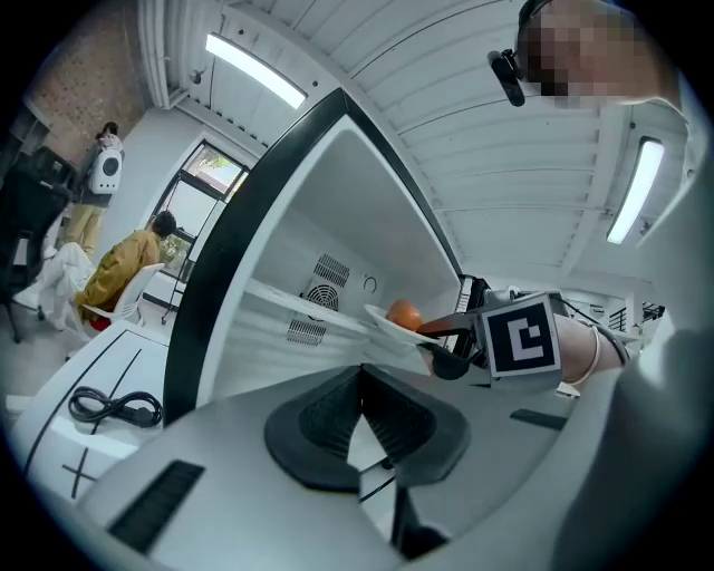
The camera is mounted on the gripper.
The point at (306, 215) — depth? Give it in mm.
About 277 millimetres
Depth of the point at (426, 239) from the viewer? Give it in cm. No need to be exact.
About 23 centimetres
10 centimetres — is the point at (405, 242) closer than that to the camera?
No
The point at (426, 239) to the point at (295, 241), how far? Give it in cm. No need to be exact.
About 23 centimetres
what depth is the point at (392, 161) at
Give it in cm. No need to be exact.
About 14 centimetres
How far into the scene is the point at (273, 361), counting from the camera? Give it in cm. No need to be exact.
About 30 centimetres
